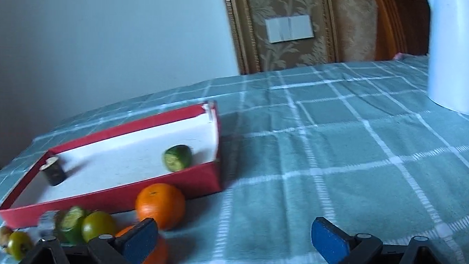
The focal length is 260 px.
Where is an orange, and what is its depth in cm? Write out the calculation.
Position in the image: (161, 202)
Edge pixels: (138, 194), (183, 215)
Apparent span = √((183 − 138)² + (215 − 194)²) = 50 px
True span ≈ 4.4 cm
Distance from the camera = focal length × true span ÷ apparent span = 260 × 4.4 ÷ 50 = 22.9 cm
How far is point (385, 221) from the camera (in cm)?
17.7
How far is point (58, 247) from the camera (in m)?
0.07
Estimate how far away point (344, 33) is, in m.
0.94
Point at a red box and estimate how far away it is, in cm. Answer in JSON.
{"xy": [103, 163], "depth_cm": 36.4}
